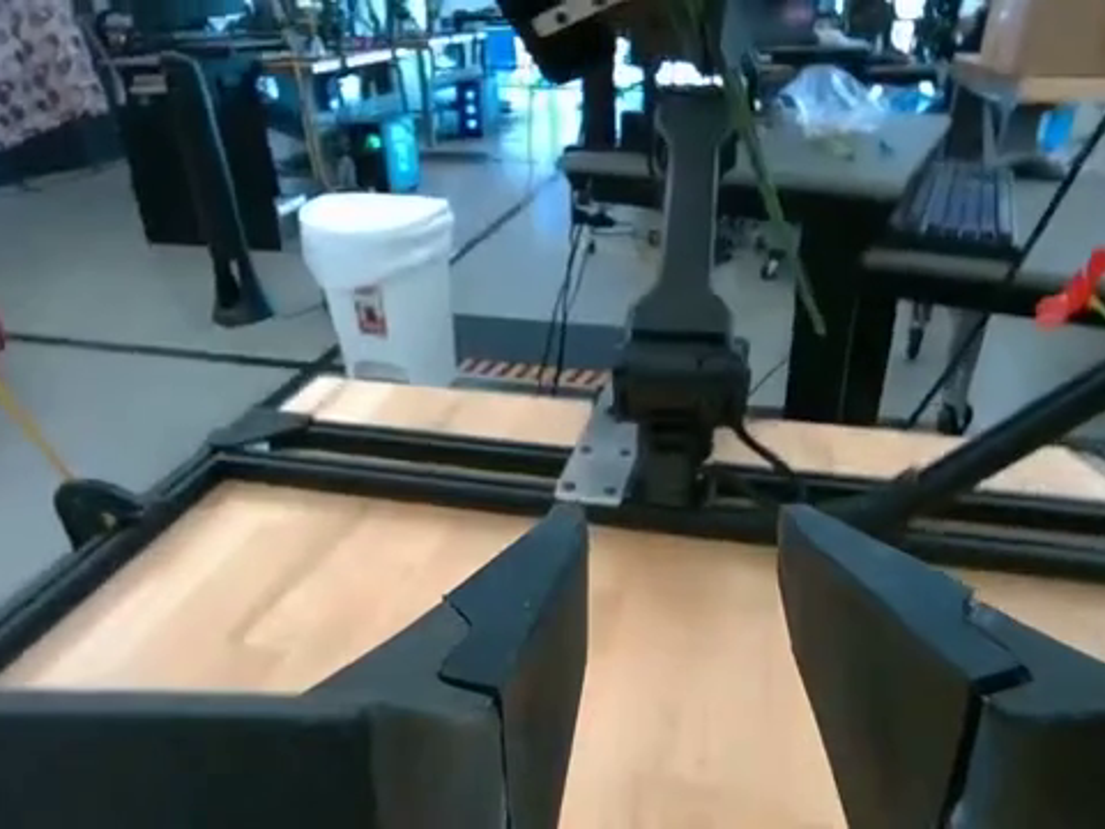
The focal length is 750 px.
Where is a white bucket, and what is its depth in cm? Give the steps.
Position in the image: (374, 233)
Edges: (323, 292), (449, 288)
Size in pixels = √((449 - 323)² + (292 - 288)²) = 126 px
True size ≈ 37.5 cm
Distance = focal length × true size / size in pixels = 750 × 37.5 / 126 = 223.2 cm
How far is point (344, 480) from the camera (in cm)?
57.6
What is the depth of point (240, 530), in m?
0.538
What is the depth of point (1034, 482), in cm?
56.0
